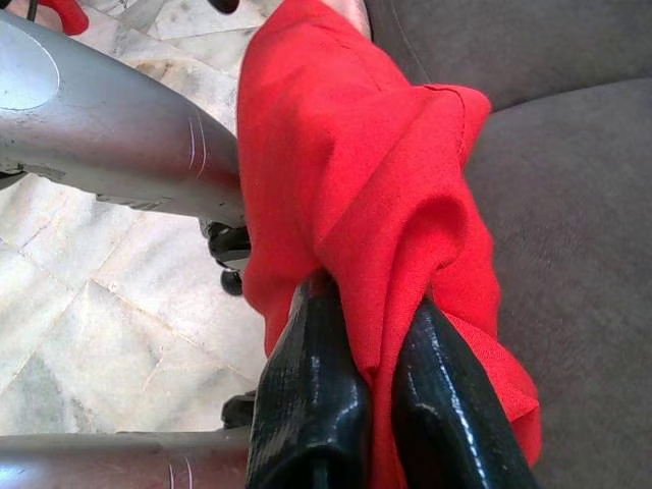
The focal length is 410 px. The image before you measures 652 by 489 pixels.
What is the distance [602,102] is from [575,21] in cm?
10.1

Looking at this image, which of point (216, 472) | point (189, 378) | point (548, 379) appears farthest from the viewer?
point (189, 378)

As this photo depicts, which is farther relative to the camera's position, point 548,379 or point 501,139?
point 501,139

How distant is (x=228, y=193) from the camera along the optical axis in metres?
0.37

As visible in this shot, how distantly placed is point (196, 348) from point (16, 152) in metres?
0.61

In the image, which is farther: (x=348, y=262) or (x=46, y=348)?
(x=46, y=348)

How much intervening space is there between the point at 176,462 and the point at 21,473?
0.08 m

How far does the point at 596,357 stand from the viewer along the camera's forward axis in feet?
1.00

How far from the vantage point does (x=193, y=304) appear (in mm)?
815

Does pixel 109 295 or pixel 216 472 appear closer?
pixel 216 472

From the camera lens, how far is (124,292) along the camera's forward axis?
84.4 centimetres

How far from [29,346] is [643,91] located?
1085mm

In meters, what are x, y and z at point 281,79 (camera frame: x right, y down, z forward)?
(-0.018, -0.069, 0.174)

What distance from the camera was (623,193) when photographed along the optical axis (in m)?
0.35

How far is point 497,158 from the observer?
404 millimetres

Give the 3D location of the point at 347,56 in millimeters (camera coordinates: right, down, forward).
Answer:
(10, -83, 182)

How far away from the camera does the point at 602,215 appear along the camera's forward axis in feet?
1.14

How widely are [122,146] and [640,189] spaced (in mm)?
415

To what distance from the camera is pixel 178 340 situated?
791mm

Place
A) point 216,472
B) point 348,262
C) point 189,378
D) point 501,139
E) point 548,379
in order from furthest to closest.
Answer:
1. point 189,378
2. point 501,139
3. point 548,379
4. point 216,472
5. point 348,262

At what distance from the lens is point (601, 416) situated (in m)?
0.29

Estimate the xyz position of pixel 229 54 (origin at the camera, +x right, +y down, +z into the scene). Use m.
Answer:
(-0.248, -0.487, 1.061)

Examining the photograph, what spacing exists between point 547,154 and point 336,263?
391 mm
